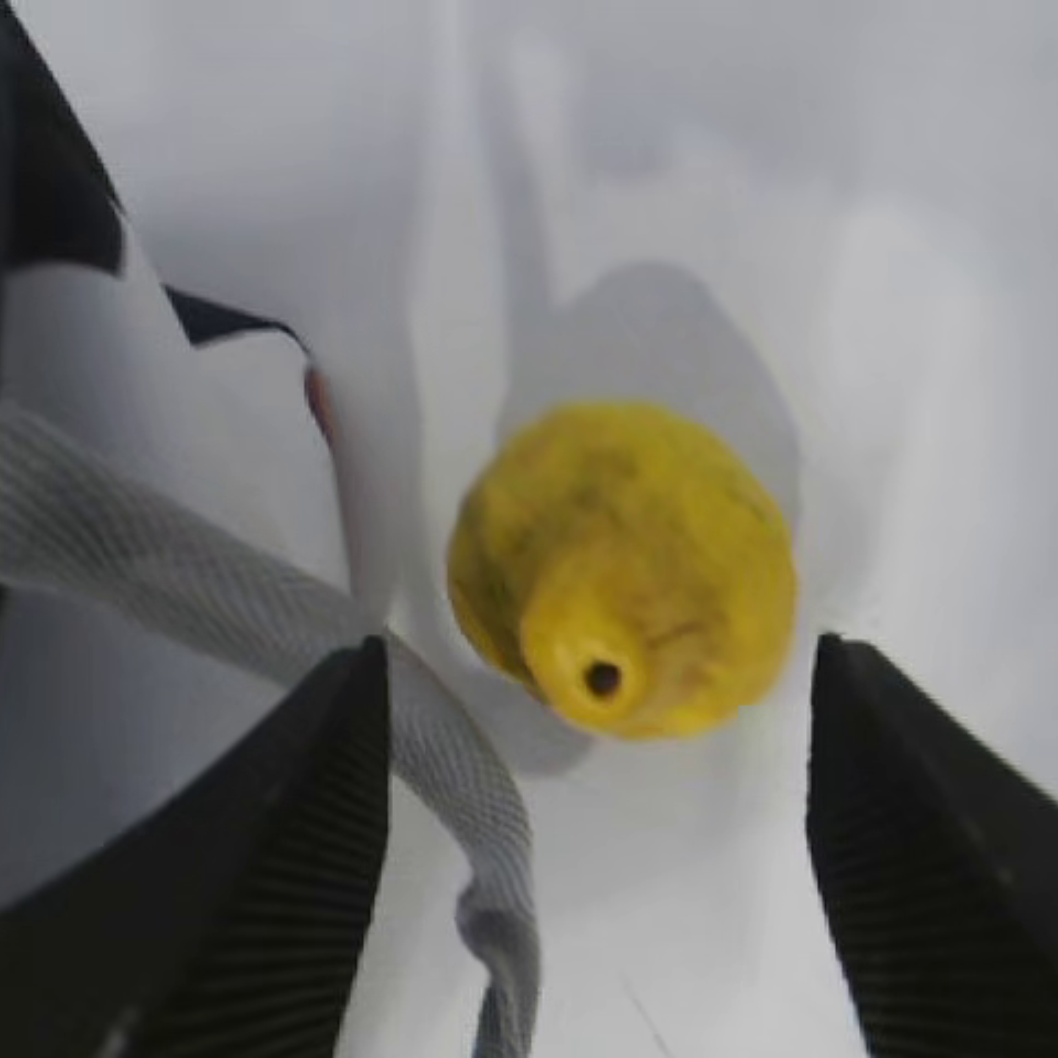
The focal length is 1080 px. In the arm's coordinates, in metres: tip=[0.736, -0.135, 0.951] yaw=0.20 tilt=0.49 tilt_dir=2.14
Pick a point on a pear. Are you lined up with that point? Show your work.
Pear: at (624, 571)
Spot straight below the gripper: (652, 653)
Error right in the picture ≈ -0.006 m
Error up in the picture ≈ 0.012 m
Picture right, in the arm's axes = (cos(yaw), sin(yaw)) = (cos(0.20), sin(0.20)) = (0.980, 0.199)
Picture up, in the arm's axes = (-sin(yaw), cos(yaw)) = (-0.199, 0.980)
Move = error right * picture right + error up * picture up = -0.006 * (0.980, 0.199) + 0.012 * (-0.199, 0.980) = (-0.008, 0.011) m
New position = tip + move = (0.736, -0.135) + (-0.008, 0.011) = (0.728, -0.124) m
Distance to move = sqrt((-0.008)^2 + 0.011^2) = 0.014 m
Lined up (within 0.02 m)? 0.014 < 0.02, so yes
